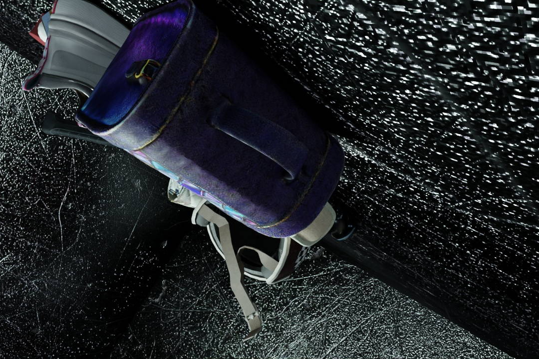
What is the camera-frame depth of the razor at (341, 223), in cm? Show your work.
Opposite edges: (340, 205), (340, 240)
Physical size across the view ~ 6.8 cm
Apparent size = 240 - 205 = 35 px
Focal length ~ 460 px
Distance from the camera = focal length * physical size / apparent size = 460 * 6.8 / 35 = 89.4 cm
